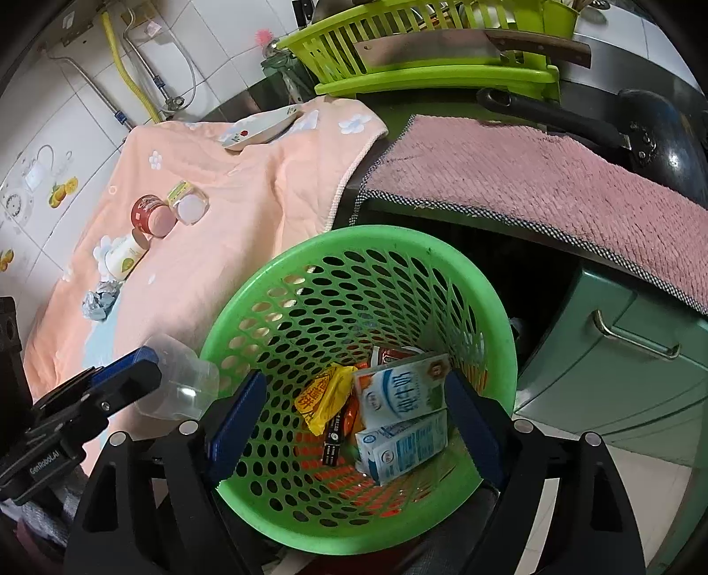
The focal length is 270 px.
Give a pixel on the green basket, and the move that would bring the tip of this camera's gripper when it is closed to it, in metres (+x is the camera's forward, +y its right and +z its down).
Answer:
(486, 292), offset (0.039, 0.089, -0.042)

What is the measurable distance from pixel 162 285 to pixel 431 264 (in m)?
0.319

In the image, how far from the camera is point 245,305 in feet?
0.881

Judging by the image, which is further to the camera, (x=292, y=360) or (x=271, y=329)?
(x=292, y=360)

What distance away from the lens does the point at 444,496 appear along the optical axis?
0.116 metres

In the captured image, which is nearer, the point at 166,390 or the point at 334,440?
the point at 166,390

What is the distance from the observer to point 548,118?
6.85 inches

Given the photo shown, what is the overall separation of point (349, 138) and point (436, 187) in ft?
0.416

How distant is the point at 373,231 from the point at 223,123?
2.091 ft

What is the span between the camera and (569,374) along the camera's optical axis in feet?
0.923

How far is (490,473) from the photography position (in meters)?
0.063

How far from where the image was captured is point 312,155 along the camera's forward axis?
0.955 ft

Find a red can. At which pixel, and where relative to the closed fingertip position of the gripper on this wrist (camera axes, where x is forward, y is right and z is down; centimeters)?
[151, 214], offset (21.5, -33.8, -18.0)

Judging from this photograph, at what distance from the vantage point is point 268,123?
1.625 feet

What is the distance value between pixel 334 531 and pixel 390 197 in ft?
0.844

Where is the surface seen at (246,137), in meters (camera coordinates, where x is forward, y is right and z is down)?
(0.499, -0.242, -0.369)

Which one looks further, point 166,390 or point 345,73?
point 345,73

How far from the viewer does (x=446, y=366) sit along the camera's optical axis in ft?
0.954

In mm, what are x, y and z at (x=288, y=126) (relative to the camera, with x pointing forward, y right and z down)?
(442, -127, -341)
